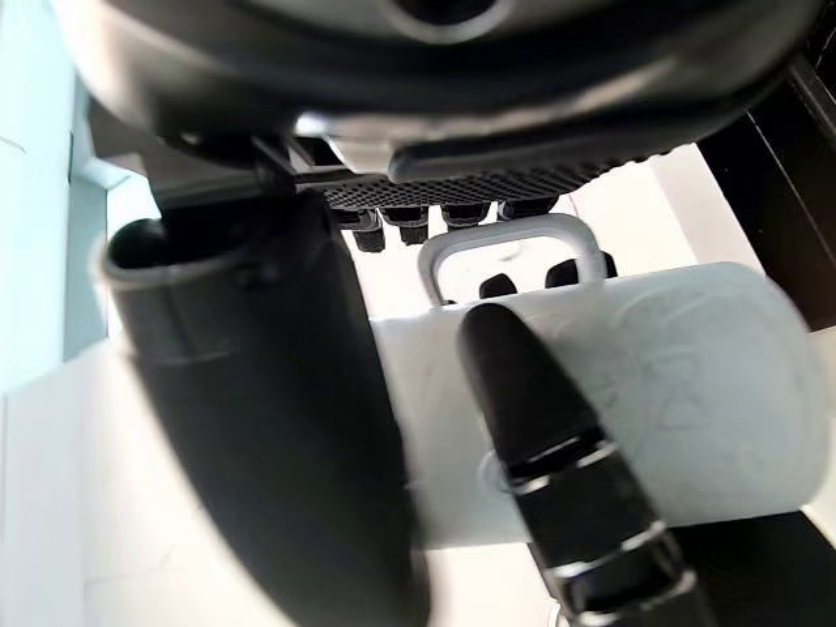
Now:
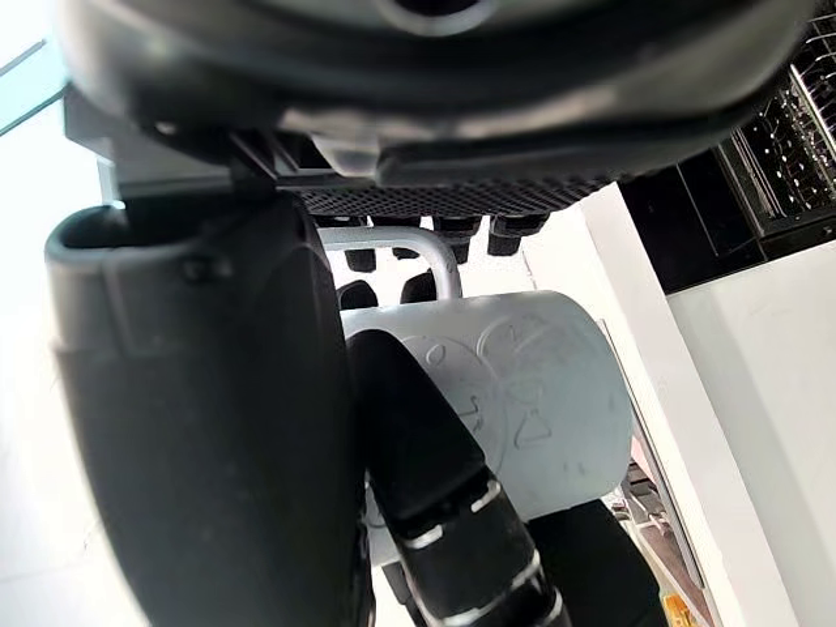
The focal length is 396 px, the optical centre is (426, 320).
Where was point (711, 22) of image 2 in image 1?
on the gripper
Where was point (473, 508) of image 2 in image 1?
moved
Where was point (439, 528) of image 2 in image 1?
moved
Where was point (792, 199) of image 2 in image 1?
out of view
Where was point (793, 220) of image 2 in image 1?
out of view
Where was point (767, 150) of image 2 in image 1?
out of view
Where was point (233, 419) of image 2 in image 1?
on the gripper
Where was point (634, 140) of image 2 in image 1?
on the gripper
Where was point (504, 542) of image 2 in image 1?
on the gripper
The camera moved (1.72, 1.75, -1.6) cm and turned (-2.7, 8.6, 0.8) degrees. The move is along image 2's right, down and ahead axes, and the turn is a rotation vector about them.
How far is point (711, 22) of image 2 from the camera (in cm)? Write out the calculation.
Same point in image 1: it moves with the camera, so can't triangulate
Depth ≈ 4.0 cm
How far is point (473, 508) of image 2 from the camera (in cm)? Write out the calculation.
Same point in image 1: it moved, so can't triangulate
Depth ≈ 6.7 cm
